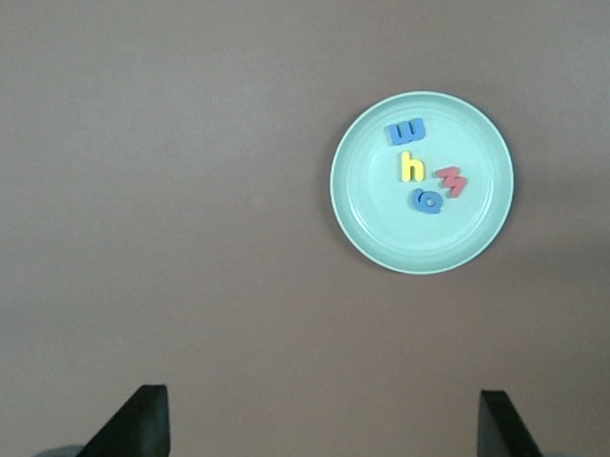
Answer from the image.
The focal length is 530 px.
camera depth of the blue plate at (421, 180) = 23.4 inches
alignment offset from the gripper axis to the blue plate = 3.2 inches right, 2.6 inches up
